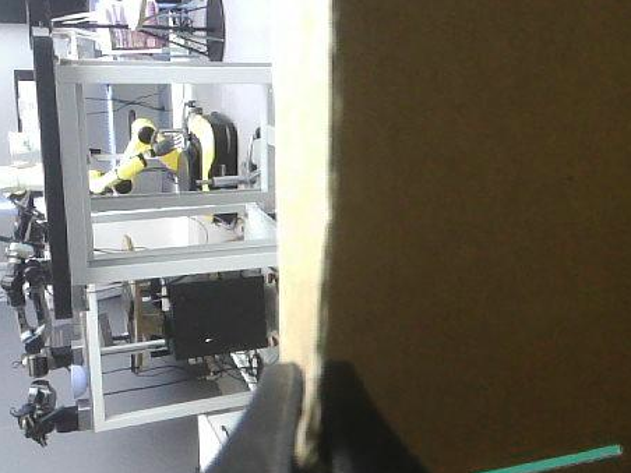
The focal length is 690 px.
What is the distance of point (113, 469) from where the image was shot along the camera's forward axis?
156.3 centimetres

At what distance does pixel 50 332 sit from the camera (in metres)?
1.229

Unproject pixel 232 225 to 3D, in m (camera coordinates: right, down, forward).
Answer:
(-0.198, -0.027, 1.643)

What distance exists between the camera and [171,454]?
1.638 metres

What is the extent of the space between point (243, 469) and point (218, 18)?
2.567m

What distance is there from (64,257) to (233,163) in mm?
1028

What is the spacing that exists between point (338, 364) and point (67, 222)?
110.2 cm

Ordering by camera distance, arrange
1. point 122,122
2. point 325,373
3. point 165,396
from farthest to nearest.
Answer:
1. point 122,122
2. point 165,396
3. point 325,373

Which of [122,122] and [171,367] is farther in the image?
[122,122]

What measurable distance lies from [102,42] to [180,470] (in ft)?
4.254

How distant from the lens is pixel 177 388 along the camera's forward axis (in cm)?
145.8

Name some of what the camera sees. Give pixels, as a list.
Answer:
- back wall (533, 182)

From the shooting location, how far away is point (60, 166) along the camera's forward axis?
1.128m

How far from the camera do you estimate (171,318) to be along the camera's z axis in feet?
4.486

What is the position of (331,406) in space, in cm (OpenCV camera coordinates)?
(0.2, 2.4, 9.9)

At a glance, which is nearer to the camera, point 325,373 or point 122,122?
point 325,373

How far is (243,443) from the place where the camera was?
0.293 feet

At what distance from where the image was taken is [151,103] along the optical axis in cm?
232.5
